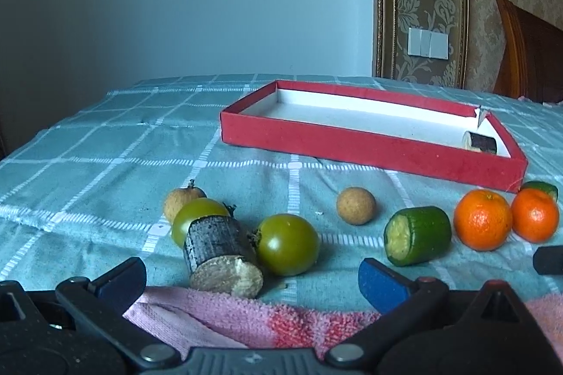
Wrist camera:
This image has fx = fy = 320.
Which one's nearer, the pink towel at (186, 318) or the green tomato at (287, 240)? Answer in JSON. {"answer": "pink towel"}
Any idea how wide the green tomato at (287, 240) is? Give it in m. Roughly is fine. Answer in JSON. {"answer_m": 0.03}
